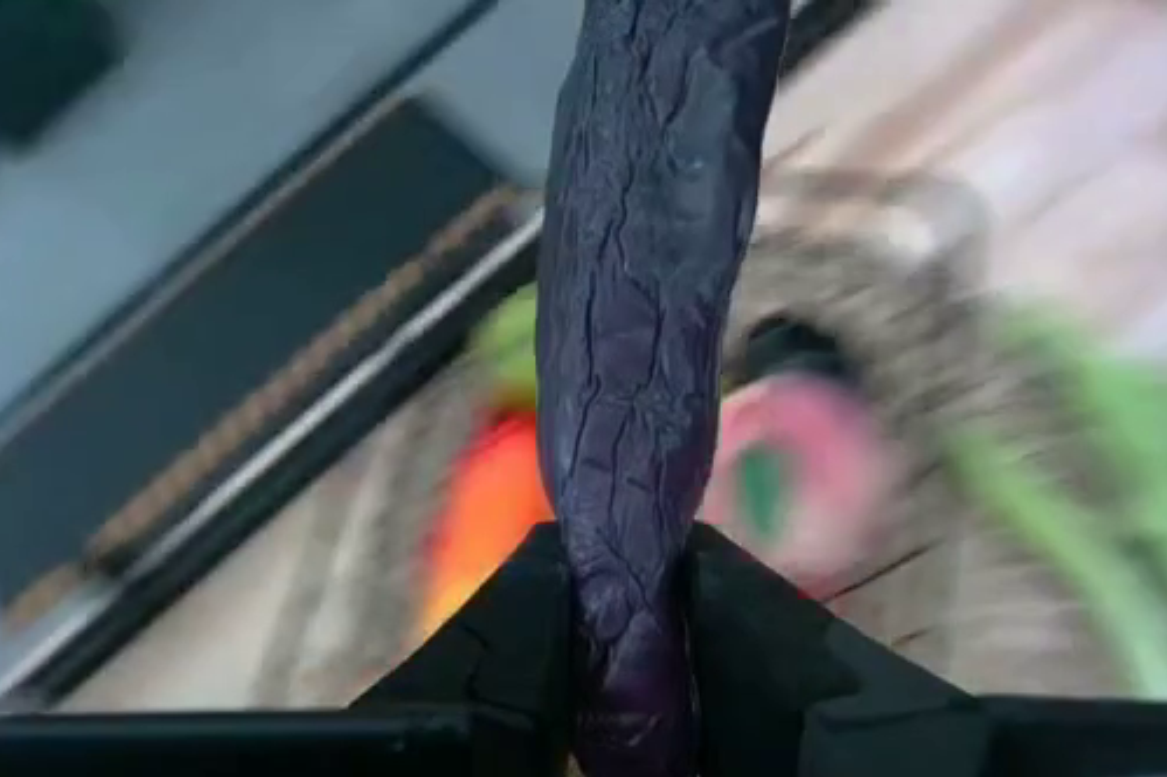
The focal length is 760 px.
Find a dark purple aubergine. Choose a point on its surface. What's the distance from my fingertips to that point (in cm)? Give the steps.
Where the fingertips would meet: at (612, 561), depth ≈ 11.0 cm
Dark purple aubergine: at (663, 108), depth ≈ 9.1 cm
Ahead = object depth − fingertip depth = 9.1 − 11.0 = -1.9 cm
Right of the fingertips ≈ 0.4 cm
Down from the fingertips ≈ -5.8 cm
Distance = √(ahead² + right² + down²) = √((-1.9)² + 0.4² + (-5.8)²) = 6.1 cm
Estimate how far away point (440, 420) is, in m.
0.448
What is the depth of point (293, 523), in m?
0.447
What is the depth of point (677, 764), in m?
0.085
